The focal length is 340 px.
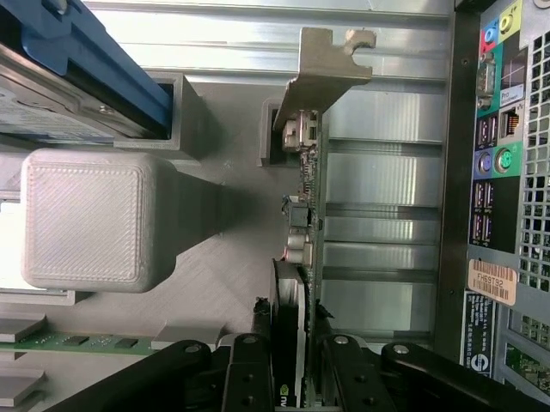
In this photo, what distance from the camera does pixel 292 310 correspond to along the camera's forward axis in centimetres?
13.0

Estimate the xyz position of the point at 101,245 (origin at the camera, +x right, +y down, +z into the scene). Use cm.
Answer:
(-3.4, 0.7, 6.6)

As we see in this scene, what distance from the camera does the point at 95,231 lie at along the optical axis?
6.5 cm

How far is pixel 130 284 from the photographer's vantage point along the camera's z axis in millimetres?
67

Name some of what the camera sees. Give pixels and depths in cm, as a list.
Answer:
- pale metal bracket [326,64]: 8.5 cm
- gpu [302,207]: 13.5 cm

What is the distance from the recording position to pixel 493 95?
6.93 inches

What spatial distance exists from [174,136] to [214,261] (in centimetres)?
8.0

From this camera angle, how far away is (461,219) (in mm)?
194

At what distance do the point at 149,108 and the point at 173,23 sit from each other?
0.319 ft

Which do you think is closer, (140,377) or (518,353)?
(140,377)

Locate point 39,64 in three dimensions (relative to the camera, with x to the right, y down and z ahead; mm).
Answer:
(-58, -36, 82)

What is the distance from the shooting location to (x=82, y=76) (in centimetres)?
9.7

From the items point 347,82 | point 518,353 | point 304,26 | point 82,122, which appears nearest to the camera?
point 347,82

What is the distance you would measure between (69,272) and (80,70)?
0.204 ft

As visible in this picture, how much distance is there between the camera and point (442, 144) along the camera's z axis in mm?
206

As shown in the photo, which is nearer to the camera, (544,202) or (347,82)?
(347,82)

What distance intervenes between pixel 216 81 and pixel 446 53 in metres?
0.142

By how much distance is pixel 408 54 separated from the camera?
0.684 feet
